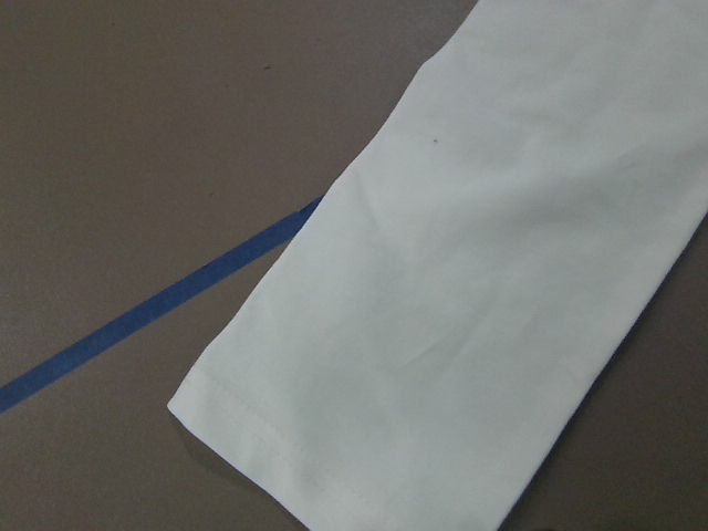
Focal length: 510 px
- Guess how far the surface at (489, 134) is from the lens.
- 0.218 m
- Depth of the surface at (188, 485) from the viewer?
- 0.185 m
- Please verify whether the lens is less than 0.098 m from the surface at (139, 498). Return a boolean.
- False
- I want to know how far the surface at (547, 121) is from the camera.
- 0.217 m
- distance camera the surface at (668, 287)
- 0.187 m
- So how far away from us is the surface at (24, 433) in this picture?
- 0.199 m
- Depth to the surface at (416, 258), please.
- 0.203 m
